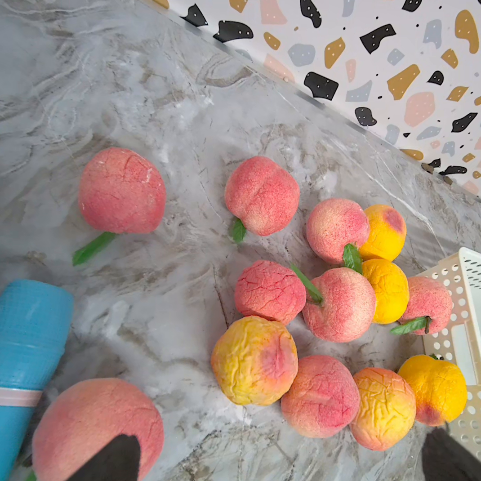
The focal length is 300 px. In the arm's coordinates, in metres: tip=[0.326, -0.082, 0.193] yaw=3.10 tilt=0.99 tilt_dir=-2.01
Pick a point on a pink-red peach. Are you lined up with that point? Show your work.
Pink-red peach: at (320, 400)
Going straight down, the gripper lands at: (162, 429)
Offset right in the image ≈ 0.110 m
Offset up in the image ≈ 0.019 m
Image right, in the arm's axes = (cos(yaw), sin(yaw)) = (cos(3.10), sin(3.10)) = (-0.999, 0.042)
Image up, in the arm's axes = (-sin(yaw), cos(yaw)) = (-0.042, -0.999)
Move = offset right × image right + offset up × image up = 0.110 × (-0.999, 0.042) + 0.019 × (-0.042, -0.999) = (-0.111, -0.014) m
Goal = tip + move = (0.326, -0.082) + (-0.111, -0.014) = (0.215, -0.096) m
Length of the move = √((-0.111)² + (-0.014)²) = 0.112 m
Lined up (within 0.02 m)? 0.112 ≥ 0.02, so no
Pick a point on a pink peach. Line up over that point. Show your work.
Pink peach: at (122, 190)
Going straight down, the gripper lands at: (162, 429)
Offset right in the image ≈ -0.062 m
Offset up in the image ≈ 0.154 m
Image right, in the arm's axes = (cos(yaw), sin(yaw)) = (cos(3.10), sin(3.10)) = (-0.999, 0.042)
Image up, in the arm's axes = (-sin(yaw), cos(yaw)) = (-0.042, -0.999)
Move = offset right × image right + offset up × image up = -0.062 × (-0.999, 0.042) + 0.154 × (-0.042, -0.999) = (0.055, -0.156) m
Goal = tip + move = (0.326, -0.082) + (0.055, -0.156) = (0.381, -0.238) m
Length of the move = √(0.055² + (-0.156)²) = 0.165 m
Lined up before moving (within 0.02 m)? 0.165 ≥ 0.02, so no
